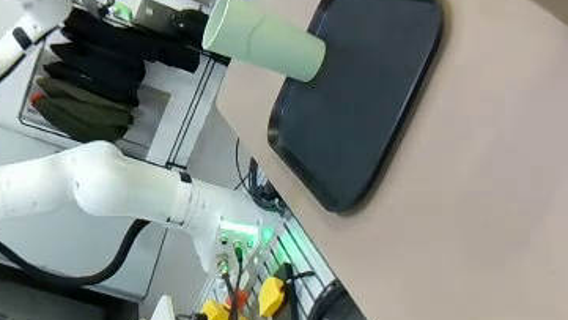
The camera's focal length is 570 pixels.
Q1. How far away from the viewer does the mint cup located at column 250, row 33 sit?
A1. roughly 725 mm

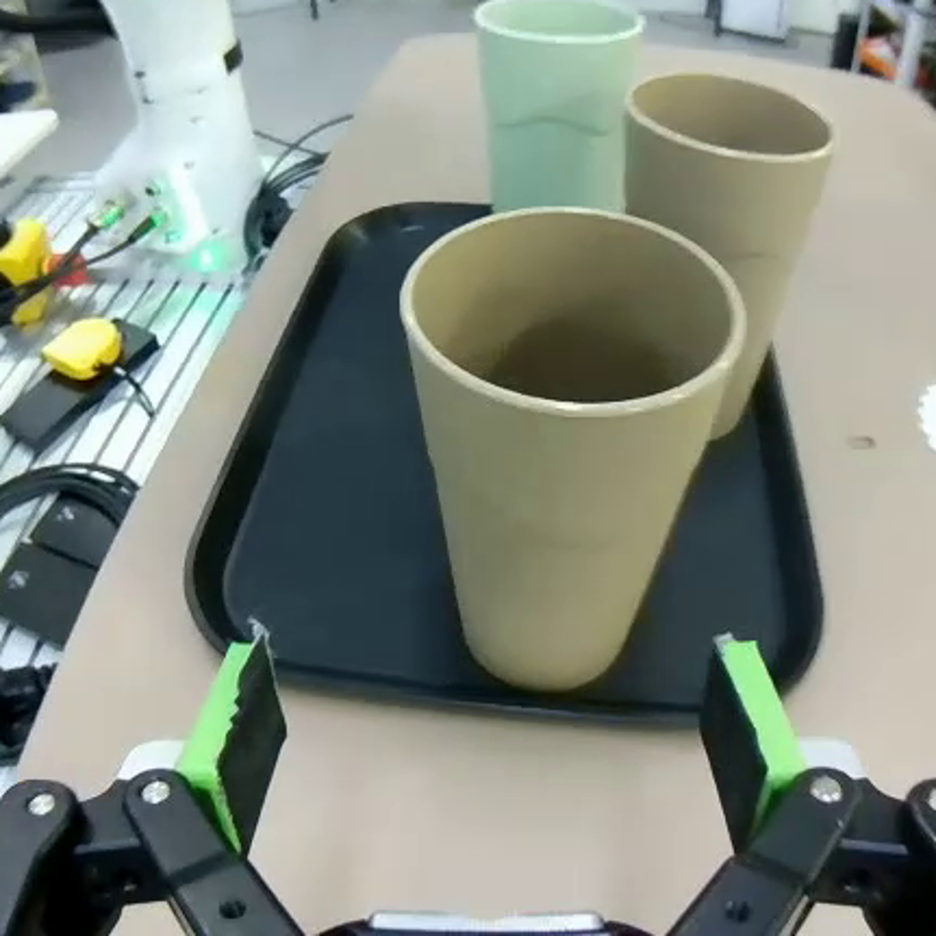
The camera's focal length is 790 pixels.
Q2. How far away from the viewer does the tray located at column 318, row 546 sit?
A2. roughly 334 mm

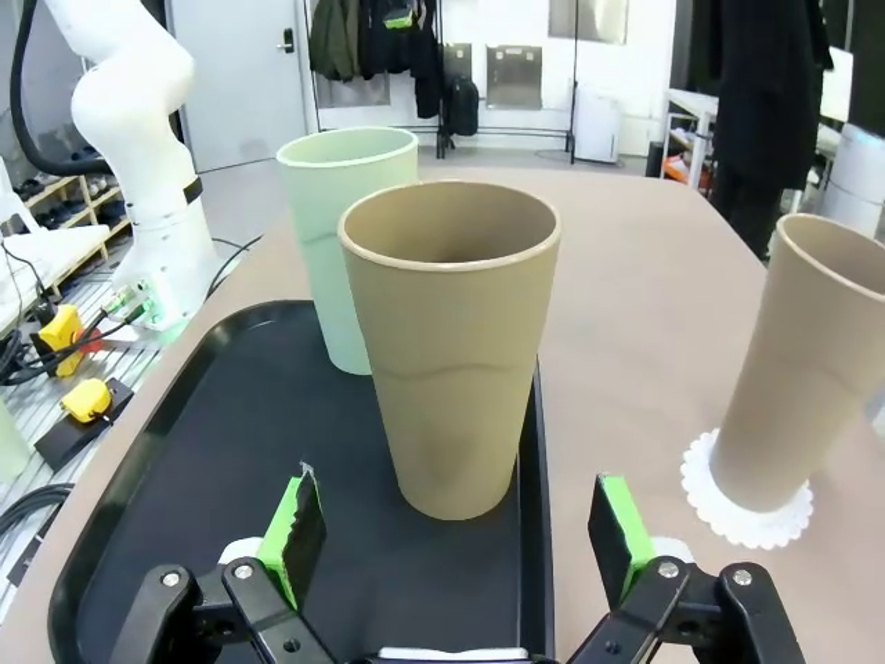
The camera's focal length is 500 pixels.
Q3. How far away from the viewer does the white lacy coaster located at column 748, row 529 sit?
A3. roughly 240 mm

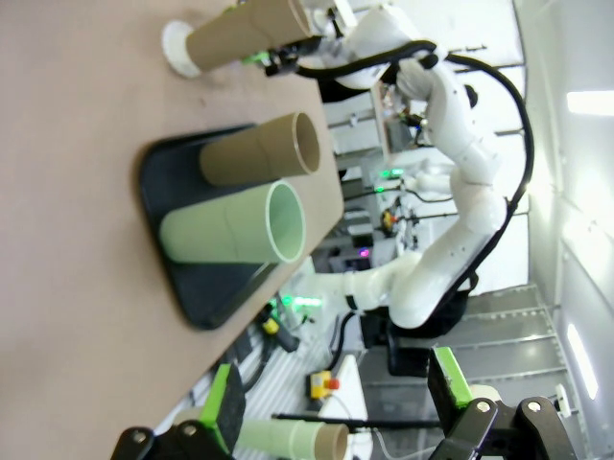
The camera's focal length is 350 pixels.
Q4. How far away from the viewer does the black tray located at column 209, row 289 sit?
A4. roughly 475 mm

